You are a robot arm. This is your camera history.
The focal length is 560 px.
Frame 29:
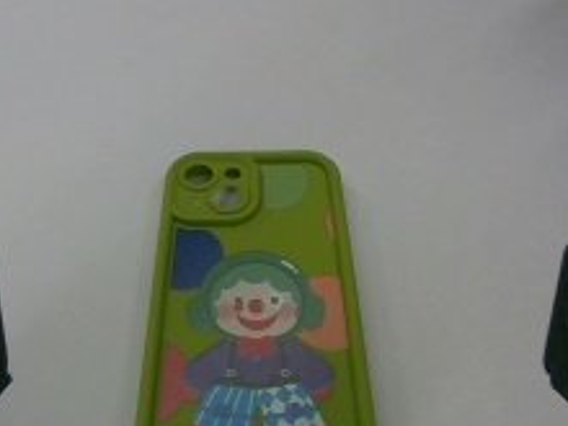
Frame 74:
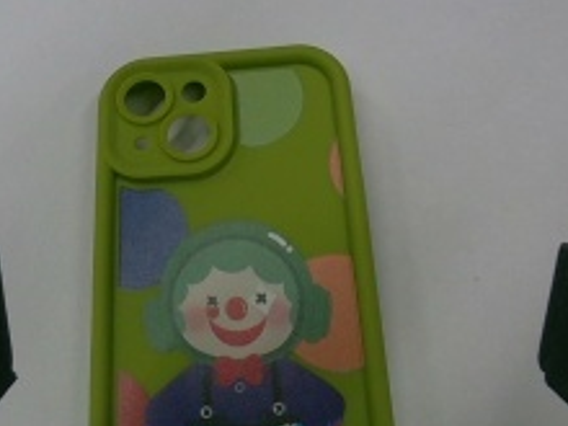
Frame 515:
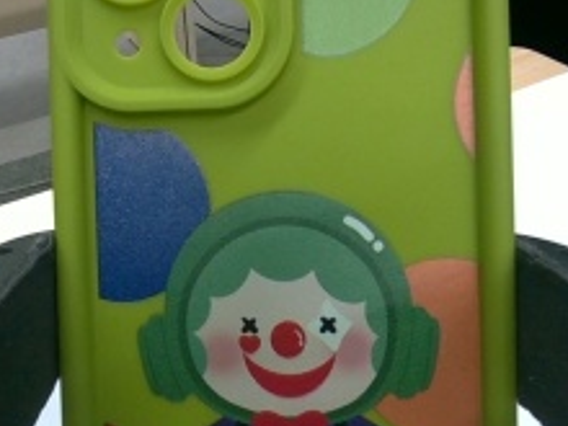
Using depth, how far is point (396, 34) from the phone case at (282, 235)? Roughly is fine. ~3 cm
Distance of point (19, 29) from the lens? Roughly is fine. ~148 cm
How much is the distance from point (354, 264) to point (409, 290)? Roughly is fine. ~1 cm
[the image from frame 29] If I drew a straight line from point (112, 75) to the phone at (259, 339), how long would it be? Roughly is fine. ~20 cm
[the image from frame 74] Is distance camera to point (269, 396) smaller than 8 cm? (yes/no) No
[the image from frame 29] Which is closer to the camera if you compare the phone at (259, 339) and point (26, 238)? The phone at (259, 339)
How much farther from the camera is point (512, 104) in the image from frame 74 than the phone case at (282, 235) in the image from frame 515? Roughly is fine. 10 cm
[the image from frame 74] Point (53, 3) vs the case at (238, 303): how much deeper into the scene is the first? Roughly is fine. ~5 cm
